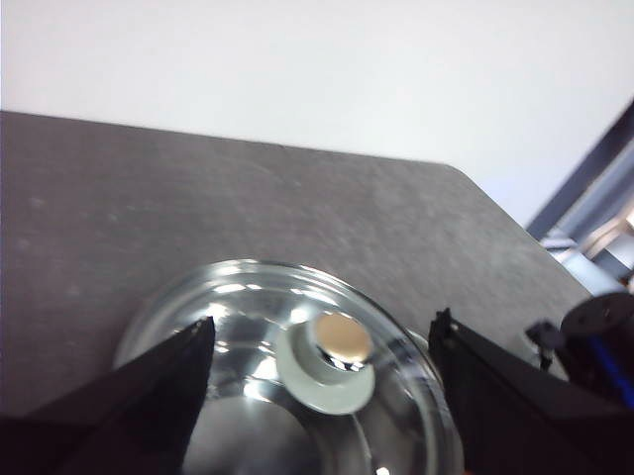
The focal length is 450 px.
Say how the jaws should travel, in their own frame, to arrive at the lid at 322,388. Left 2 mm / down 108 mm / forward 116 mm.
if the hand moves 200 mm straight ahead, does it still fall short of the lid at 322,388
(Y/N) N.
